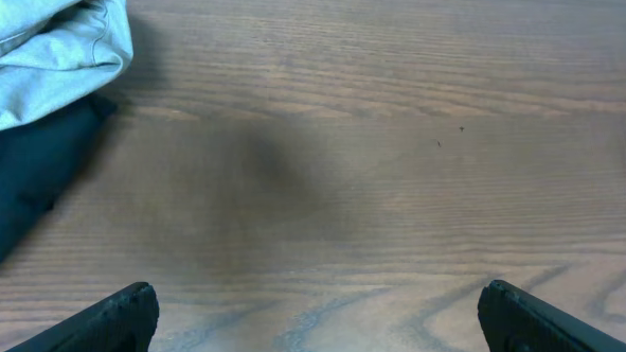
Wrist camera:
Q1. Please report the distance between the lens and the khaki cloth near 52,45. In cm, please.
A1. 23.5 cm

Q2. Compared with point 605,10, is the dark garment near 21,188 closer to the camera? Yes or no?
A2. yes

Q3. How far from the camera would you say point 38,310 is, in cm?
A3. 27.2 cm

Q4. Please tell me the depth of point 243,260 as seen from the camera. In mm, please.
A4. 306 mm

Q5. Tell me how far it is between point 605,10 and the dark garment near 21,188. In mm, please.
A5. 746 mm

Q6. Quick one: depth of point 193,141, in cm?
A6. 34.2 cm

